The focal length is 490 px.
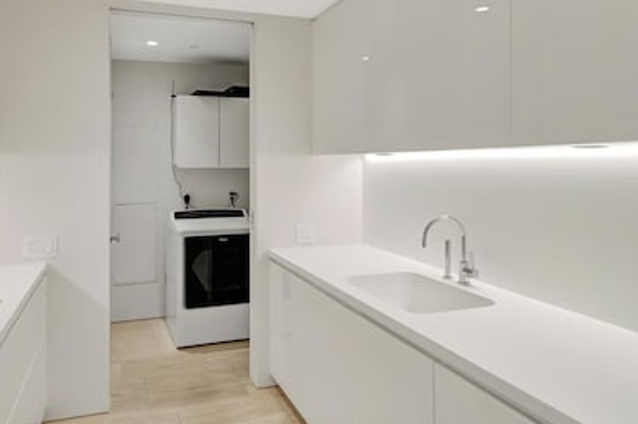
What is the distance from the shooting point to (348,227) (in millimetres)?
3119

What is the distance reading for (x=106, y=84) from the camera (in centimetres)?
262

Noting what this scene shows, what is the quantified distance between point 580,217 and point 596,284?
0.22 meters

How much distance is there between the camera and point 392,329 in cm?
166

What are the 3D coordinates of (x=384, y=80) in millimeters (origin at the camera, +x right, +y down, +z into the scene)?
(297, -606, 2182)

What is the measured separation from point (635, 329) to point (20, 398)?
213cm

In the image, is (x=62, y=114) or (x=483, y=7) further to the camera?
(x=62, y=114)

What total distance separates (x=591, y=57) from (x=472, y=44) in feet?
1.56

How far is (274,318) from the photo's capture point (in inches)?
117

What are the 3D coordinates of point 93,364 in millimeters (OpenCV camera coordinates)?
(-1249, 837, 2710)

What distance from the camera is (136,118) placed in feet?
14.1

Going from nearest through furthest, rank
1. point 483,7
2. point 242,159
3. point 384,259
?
point 483,7 → point 384,259 → point 242,159

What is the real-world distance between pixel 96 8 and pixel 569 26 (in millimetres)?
2360

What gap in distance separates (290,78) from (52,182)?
58.2 inches

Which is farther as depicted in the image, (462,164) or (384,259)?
(384,259)

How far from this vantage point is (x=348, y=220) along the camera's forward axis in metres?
3.12

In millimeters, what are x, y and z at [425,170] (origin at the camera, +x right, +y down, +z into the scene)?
(536, -216, 2470)

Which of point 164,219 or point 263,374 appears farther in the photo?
point 164,219

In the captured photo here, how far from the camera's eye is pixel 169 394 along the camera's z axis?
3.02 meters

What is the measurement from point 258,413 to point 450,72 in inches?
83.7

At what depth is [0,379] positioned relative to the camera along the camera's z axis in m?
1.56

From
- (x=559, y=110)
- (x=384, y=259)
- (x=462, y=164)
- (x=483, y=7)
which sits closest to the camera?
(x=559, y=110)

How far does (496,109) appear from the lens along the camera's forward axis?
60.8 inches
